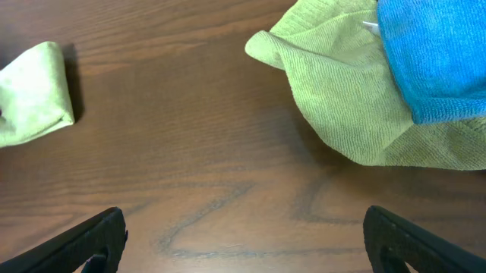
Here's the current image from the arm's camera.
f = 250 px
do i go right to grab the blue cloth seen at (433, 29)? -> yes
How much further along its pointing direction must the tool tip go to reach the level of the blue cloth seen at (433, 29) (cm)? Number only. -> 14.1
